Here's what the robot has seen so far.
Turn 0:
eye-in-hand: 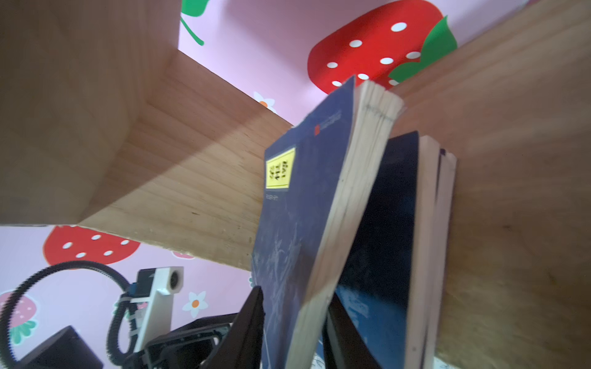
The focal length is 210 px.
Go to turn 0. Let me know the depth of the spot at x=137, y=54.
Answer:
The camera is 15.4 centimeters from the spot at x=137, y=54.
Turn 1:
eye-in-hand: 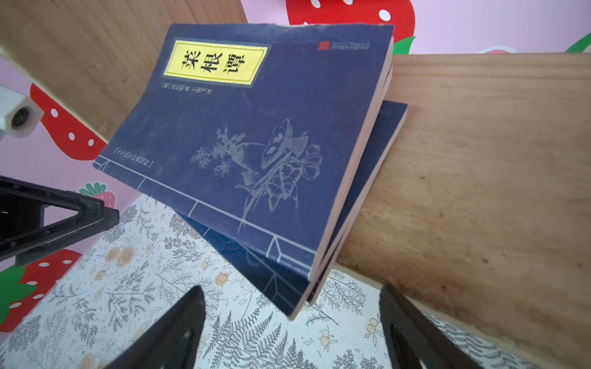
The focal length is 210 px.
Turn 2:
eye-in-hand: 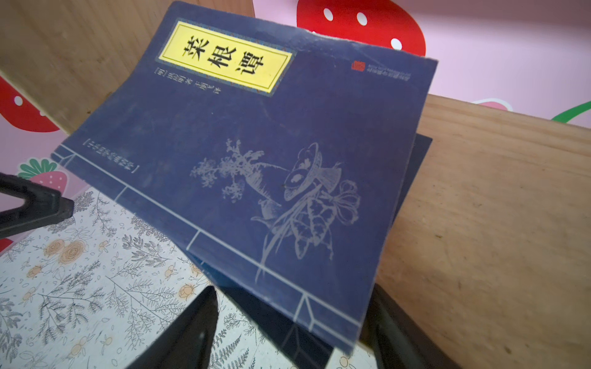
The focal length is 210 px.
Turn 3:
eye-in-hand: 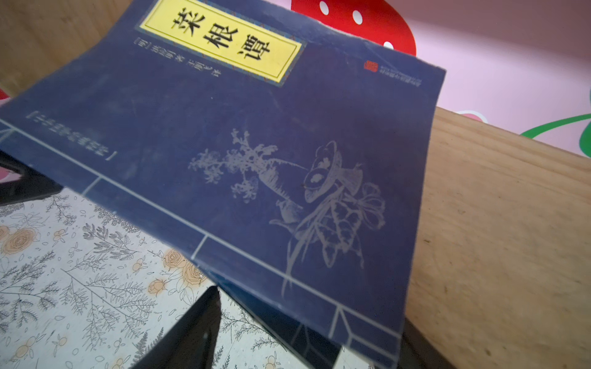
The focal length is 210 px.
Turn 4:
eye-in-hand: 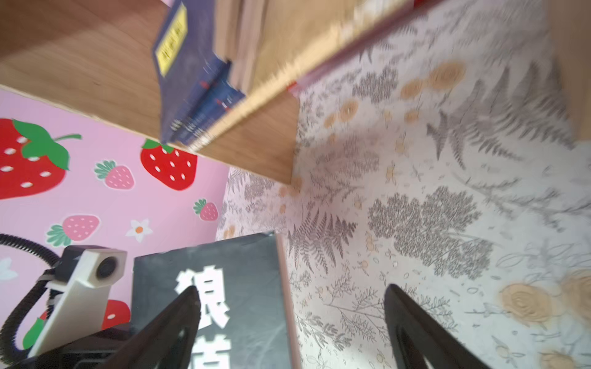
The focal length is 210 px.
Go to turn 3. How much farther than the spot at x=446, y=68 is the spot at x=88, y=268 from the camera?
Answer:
It's 6.6 centimeters deeper.
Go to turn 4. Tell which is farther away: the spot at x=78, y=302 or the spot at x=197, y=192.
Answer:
The spot at x=197, y=192 is deeper.
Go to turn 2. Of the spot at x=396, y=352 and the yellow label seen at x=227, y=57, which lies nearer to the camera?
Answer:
Looks like the spot at x=396, y=352.
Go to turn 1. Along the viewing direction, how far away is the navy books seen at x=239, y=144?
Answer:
Around 11.6 centimeters.
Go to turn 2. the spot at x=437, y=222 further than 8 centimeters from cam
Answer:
Yes.
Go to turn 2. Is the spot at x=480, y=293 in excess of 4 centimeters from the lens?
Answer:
Yes.
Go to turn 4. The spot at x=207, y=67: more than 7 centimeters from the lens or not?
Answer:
Yes.
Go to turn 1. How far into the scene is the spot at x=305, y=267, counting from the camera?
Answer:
About 7.8 centimeters.
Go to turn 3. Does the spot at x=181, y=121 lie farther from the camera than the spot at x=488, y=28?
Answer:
No.
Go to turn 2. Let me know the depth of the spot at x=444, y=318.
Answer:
Approximately 9.4 centimeters.
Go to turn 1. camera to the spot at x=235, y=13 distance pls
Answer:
The spot at x=235, y=13 sits about 23.8 centimeters away.
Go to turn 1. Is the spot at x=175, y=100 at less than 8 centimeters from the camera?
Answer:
No.
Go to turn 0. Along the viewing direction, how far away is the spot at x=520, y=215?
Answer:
The depth is 9.8 centimeters.
